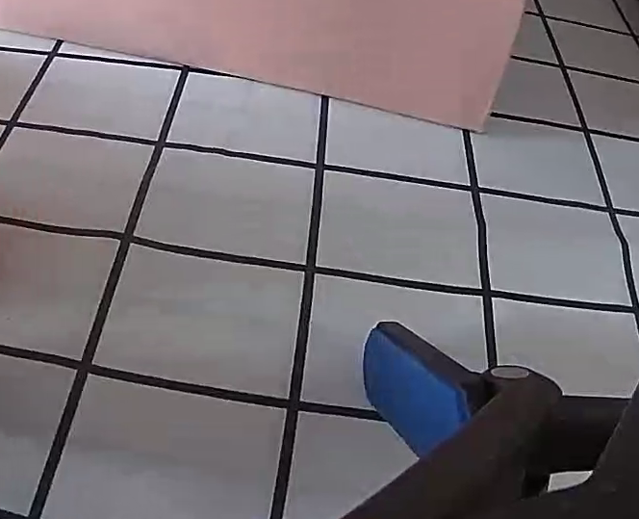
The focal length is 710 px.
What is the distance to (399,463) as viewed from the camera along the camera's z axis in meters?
0.154

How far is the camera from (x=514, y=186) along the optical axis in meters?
0.218

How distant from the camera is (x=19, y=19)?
0.752 feet

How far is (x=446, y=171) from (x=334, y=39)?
0.174 feet

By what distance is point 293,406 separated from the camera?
0.521ft

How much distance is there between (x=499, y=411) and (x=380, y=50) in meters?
0.151

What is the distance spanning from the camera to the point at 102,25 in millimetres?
225

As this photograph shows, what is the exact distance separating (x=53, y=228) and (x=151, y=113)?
5.5 centimetres

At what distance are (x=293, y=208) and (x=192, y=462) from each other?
80mm

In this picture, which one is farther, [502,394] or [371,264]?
[371,264]

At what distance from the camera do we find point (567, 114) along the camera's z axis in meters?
0.248

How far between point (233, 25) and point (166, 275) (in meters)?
0.089

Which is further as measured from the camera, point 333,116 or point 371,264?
point 333,116

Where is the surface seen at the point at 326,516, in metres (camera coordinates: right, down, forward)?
(0.003, 0.053, 0.143)

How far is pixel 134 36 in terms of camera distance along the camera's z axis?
22.7 centimetres

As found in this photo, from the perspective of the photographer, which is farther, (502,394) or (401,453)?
(401,453)

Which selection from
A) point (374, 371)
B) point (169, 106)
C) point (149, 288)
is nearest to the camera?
point (374, 371)

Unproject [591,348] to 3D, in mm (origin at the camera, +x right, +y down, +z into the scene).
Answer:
(73, 25, 181)

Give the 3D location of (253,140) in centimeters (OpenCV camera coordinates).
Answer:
(-2.0, -3.6, 21.5)

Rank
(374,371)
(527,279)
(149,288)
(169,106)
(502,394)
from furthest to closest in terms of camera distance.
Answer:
(169,106)
(527,279)
(149,288)
(374,371)
(502,394)

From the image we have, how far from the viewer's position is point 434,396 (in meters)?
0.110

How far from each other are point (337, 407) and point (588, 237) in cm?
9.9

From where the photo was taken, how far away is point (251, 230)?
19.1 cm
